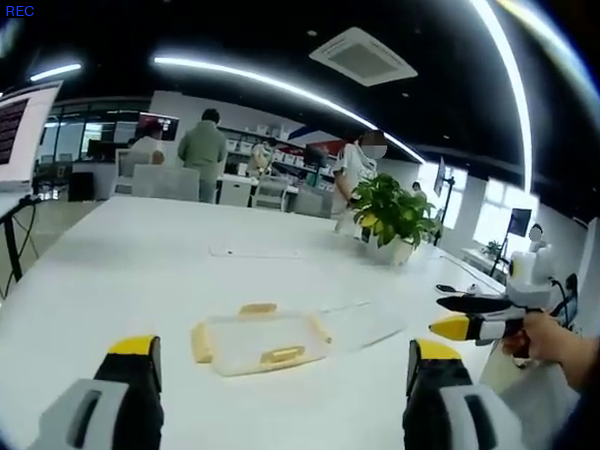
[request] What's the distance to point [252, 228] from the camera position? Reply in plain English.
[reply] By my estimate, point [252, 228] is 0.817 m from the camera.
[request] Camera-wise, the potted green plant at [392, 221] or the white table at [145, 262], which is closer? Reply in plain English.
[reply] From the camera's viewpoint, the closer of the potted green plant at [392, 221] and the white table at [145, 262] is the white table.
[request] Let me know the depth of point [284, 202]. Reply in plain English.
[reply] The image puts point [284, 202] at a depth of 3.397 m.
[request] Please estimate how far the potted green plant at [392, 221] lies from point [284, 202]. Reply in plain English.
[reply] From the potted green plant at [392, 221] to point [284, 202] it is 2.746 m.
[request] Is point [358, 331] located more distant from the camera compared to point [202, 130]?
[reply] no
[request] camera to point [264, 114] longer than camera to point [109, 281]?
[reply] yes
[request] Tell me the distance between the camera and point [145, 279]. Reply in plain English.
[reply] Point [145, 279] has a depth from the camera of 0.324 m.
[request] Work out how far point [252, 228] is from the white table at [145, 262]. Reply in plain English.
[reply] Going straight from point [252, 228] to the white table at [145, 262] covers 0.470 m.
